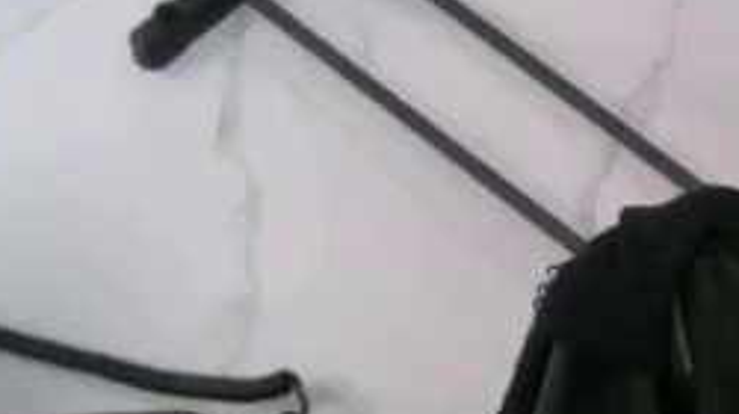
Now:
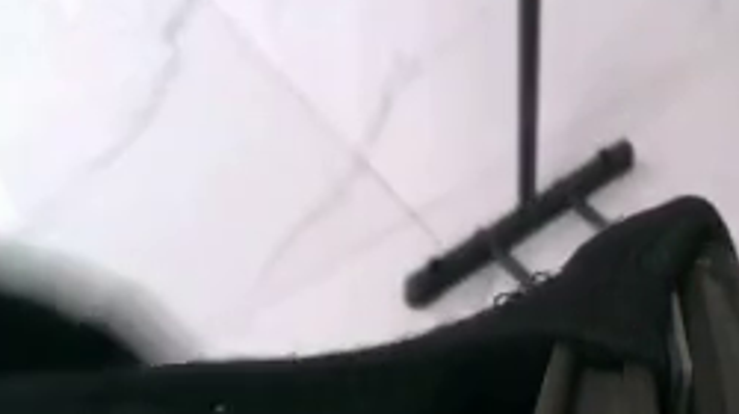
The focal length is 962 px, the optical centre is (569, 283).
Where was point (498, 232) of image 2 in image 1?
out of view
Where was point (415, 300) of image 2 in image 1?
[148, 59]
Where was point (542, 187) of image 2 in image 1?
out of view
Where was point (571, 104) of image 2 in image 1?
out of view
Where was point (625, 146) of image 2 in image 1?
out of view
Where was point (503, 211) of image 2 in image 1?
out of view
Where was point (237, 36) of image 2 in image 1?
out of view
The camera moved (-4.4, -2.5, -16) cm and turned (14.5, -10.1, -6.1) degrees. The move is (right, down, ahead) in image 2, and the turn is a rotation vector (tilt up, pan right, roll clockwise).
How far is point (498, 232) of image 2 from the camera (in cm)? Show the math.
Match in image 1: out of view, so can't triangulate
Estimated depth ≈ 130.0 cm
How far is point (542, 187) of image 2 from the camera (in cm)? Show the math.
Match in image 1: out of view, so can't triangulate
Estimated depth ≈ 138.9 cm
